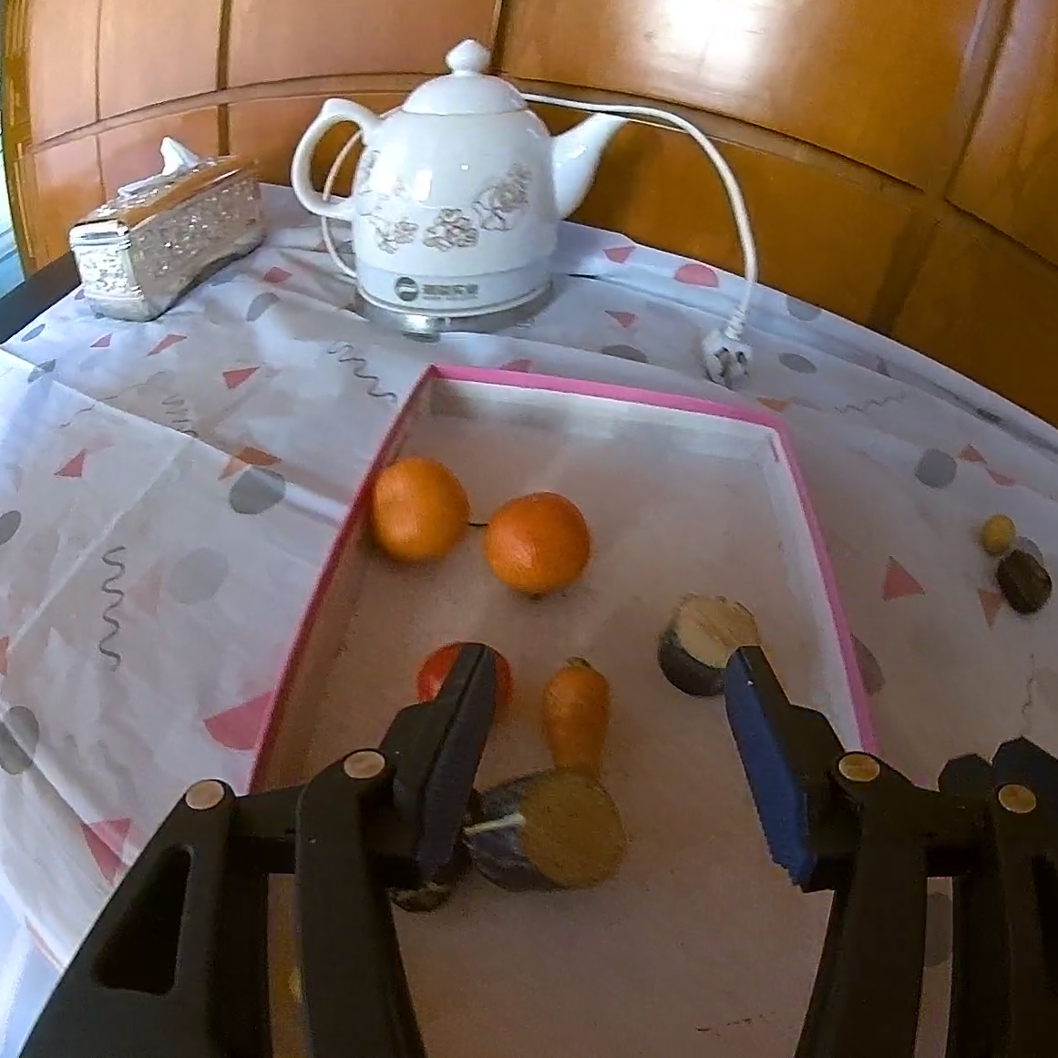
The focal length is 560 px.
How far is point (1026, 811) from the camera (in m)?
0.06
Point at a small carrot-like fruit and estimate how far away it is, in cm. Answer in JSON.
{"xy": [575, 698], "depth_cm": 16.9}
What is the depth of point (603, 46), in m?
0.34
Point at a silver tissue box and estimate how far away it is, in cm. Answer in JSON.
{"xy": [169, 229], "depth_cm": 30.9}
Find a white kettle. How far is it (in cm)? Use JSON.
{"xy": [464, 188], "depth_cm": 28.8}
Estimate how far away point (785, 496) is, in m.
0.26
